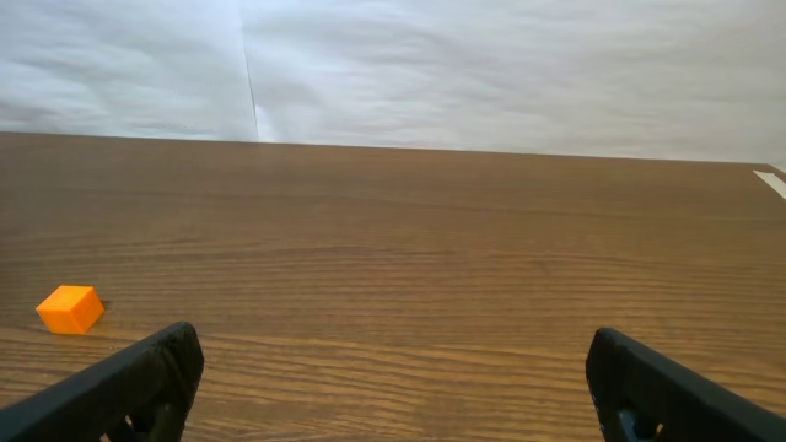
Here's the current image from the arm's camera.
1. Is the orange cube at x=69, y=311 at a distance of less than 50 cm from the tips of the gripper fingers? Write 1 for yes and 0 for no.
1
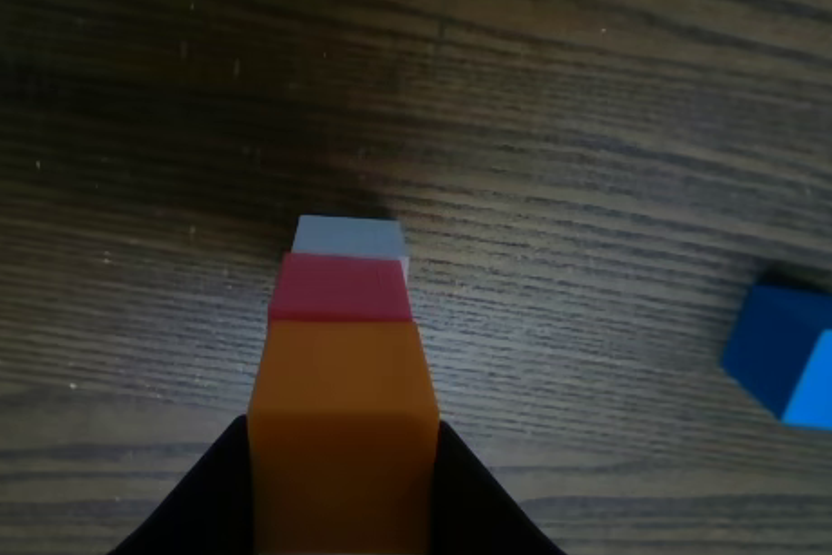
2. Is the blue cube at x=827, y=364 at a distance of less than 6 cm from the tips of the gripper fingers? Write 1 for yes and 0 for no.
0
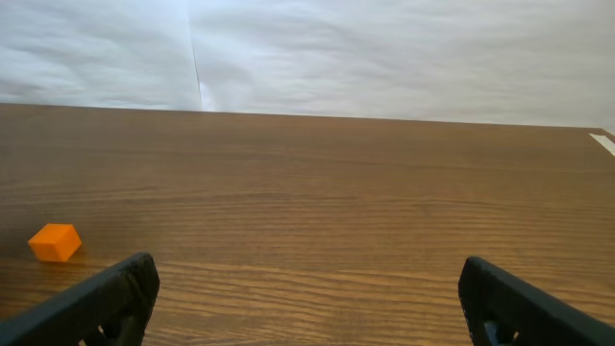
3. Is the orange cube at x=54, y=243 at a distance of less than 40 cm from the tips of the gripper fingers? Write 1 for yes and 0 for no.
1
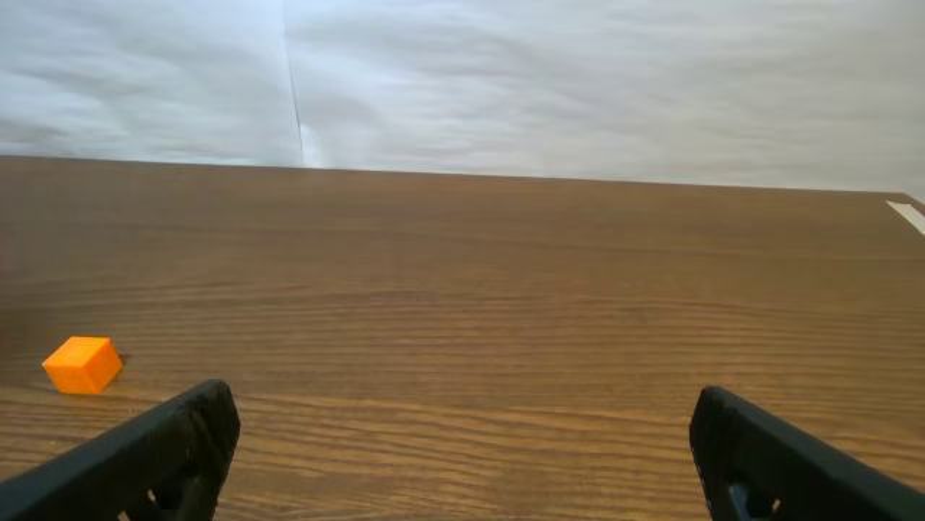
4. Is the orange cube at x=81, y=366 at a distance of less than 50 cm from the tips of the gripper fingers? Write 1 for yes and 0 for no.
1
